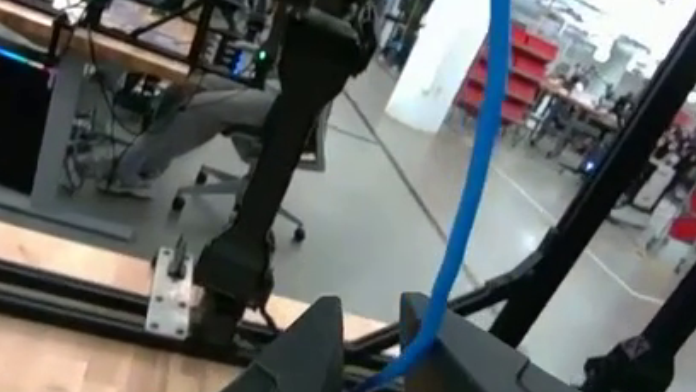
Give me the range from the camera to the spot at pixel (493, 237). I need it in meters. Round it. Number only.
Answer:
4.0
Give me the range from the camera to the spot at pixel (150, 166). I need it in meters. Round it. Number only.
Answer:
2.4
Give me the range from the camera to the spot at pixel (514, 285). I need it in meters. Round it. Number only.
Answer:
0.7
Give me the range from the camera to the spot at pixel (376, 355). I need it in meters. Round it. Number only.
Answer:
0.8
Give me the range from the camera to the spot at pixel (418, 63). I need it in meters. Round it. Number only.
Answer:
5.5
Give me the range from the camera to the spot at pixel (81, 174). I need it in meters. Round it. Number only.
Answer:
2.3
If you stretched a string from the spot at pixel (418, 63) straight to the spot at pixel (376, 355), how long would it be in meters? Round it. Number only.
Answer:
5.0
